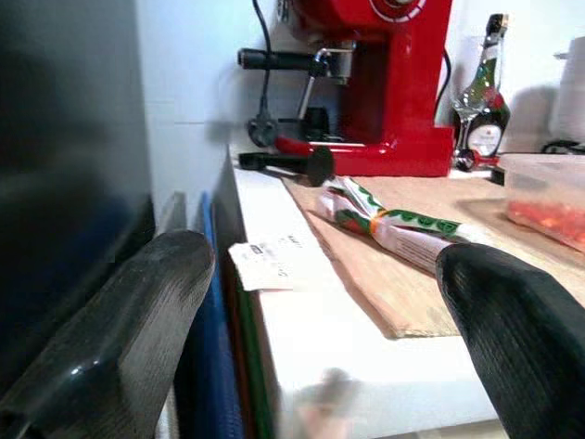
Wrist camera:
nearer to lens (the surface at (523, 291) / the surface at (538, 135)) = The surface at (523, 291).
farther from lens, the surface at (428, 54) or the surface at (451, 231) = The surface at (428, 54).
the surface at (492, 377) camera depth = 7.8 centimetres.
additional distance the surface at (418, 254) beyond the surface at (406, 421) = 7.7 centimetres.
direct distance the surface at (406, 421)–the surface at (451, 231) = 11.4 centimetres.
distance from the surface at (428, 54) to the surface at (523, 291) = 50.8 centimetres.
